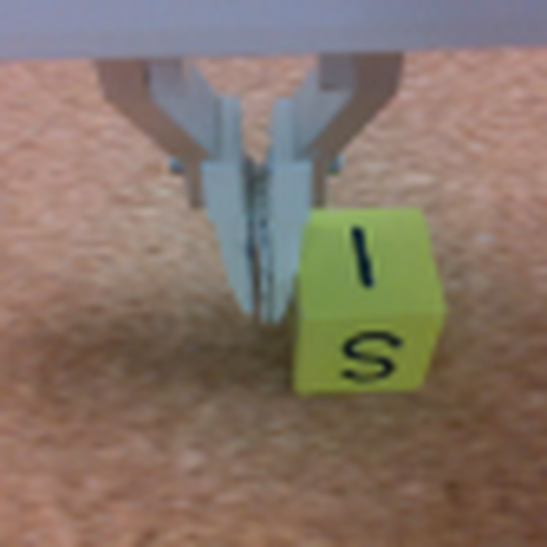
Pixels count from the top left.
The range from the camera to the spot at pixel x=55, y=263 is eight inches.
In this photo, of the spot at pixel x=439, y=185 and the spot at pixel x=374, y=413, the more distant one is the spot at pixel x=439, y=185.
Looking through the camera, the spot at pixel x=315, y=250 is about six inches away.
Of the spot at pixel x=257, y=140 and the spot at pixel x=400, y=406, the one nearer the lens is the spot at pixel x=400, y=406.
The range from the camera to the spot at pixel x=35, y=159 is ten inches.
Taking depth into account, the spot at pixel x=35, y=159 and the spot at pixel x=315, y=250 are five inches apart.
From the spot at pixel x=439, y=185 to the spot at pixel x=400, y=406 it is three inches.
